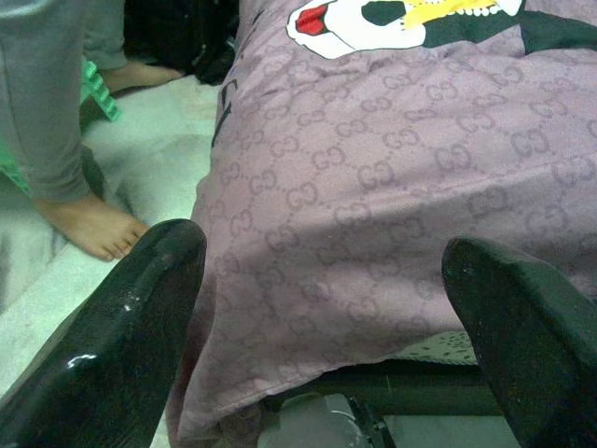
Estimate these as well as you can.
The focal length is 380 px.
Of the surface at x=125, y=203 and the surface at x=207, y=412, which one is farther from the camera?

surface at x=125, y=203

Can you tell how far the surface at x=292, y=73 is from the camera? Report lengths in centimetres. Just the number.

25.3

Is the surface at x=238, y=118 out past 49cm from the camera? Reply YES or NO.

NO

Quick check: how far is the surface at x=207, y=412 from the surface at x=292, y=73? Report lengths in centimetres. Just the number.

24.0

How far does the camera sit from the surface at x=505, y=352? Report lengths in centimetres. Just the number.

7.4

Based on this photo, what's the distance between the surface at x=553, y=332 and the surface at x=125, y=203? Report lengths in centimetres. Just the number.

83.1

